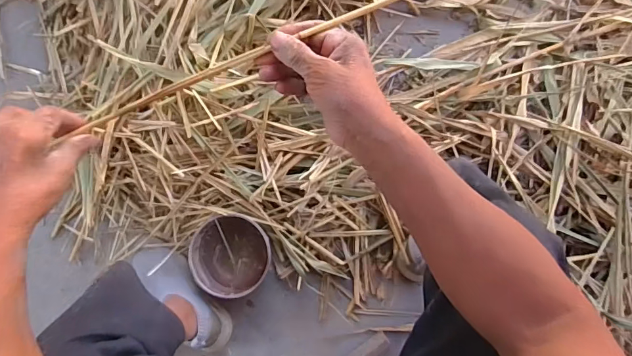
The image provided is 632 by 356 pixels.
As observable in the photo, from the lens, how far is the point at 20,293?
350 mm

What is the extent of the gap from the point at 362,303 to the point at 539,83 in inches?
23.45

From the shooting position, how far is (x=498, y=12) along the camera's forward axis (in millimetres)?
949

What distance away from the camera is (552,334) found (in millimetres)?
322

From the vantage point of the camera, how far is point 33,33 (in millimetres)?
997

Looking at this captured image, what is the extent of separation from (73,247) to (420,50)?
882 millimetres

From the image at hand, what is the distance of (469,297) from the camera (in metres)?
0.372

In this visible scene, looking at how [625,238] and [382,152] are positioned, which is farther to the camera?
[625,238]

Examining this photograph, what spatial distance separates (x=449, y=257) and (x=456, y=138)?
1.661 ft

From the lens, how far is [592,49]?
3.113 feet

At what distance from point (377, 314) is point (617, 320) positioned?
430 millimetres

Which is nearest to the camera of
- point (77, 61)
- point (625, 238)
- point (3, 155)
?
point (3, 155)

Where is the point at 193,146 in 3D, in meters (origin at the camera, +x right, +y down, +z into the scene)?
(-0.245, -0.064, 0.859)

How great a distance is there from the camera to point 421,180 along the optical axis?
36.1cm

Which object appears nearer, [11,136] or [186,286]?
[11,136]

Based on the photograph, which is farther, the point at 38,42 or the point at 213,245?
the point at 38,42

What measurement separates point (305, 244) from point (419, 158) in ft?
1.848

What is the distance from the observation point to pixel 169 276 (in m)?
0.866

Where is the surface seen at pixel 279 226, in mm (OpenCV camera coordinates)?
(-74, 98, 874)

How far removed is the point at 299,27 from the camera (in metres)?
0.397

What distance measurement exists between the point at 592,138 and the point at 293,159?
59.3cm

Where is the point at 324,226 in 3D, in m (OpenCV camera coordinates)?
(0.018, 0.099, 0.881)

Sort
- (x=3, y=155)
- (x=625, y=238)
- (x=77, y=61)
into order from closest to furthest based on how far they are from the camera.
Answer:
(x=3, y=155) → (x=625, y=238) → (x=77, y=61)
